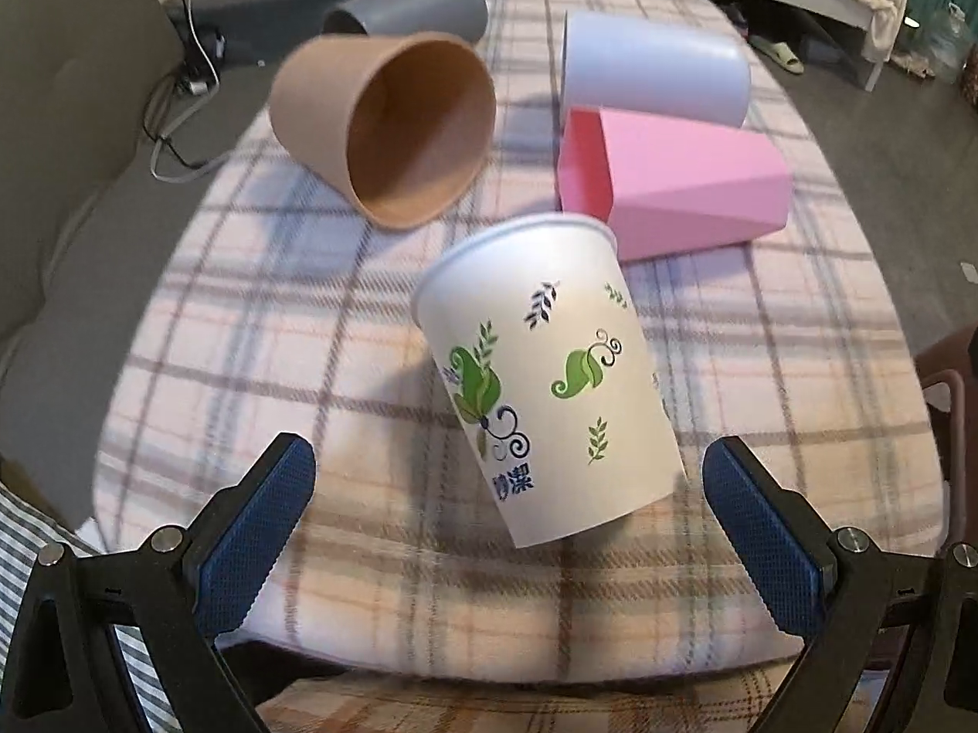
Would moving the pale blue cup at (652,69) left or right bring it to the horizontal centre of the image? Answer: left
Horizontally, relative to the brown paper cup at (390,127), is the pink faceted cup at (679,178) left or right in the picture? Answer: right
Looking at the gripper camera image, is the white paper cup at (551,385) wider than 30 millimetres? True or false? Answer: True
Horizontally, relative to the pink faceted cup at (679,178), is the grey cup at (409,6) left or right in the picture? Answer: left
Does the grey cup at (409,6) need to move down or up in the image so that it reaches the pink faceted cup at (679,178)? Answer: down
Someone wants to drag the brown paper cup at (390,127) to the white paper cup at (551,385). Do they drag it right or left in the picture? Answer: right
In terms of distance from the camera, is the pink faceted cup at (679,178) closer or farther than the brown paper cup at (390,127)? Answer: closer
